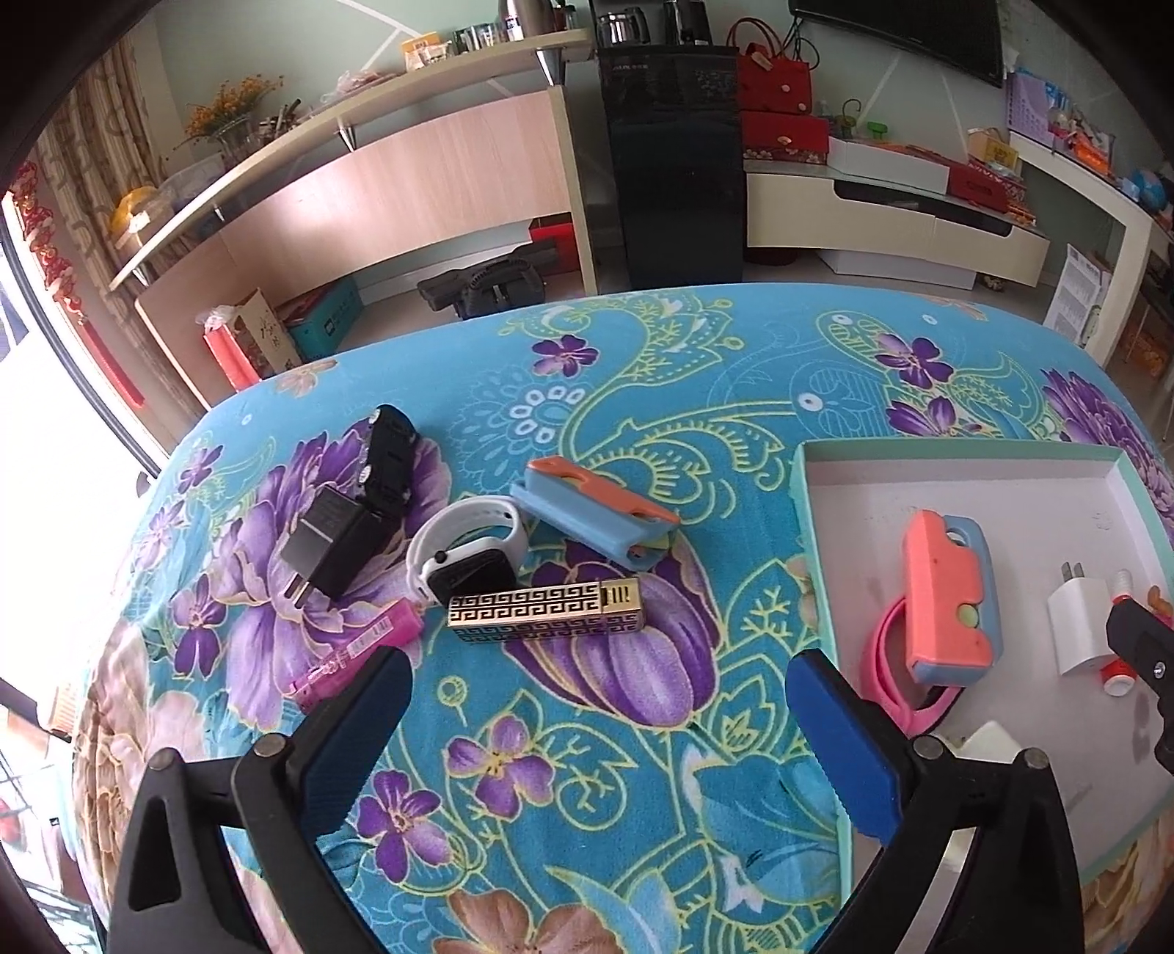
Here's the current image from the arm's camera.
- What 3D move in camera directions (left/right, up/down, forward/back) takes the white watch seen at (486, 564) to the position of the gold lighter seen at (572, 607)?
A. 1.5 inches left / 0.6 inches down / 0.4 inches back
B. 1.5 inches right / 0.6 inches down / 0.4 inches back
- B
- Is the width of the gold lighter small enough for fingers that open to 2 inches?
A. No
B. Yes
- B
